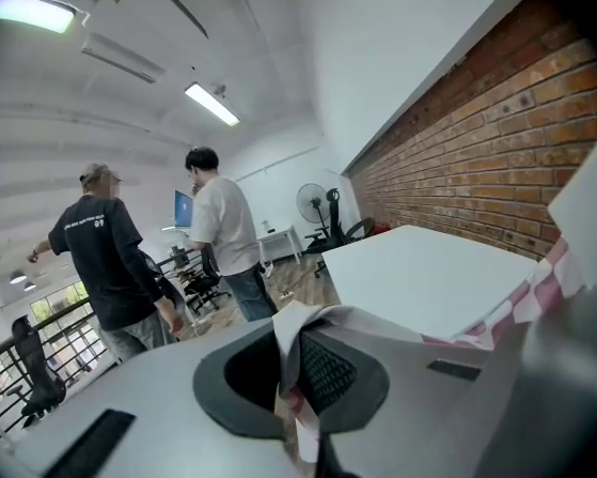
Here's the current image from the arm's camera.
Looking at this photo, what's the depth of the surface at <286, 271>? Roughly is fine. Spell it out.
three hundred thirteen centimetres

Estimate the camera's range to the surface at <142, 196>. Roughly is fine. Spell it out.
three hundred seventy-one centimetres

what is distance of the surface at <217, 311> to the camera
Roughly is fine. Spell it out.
two hundred twenty-three centimetres

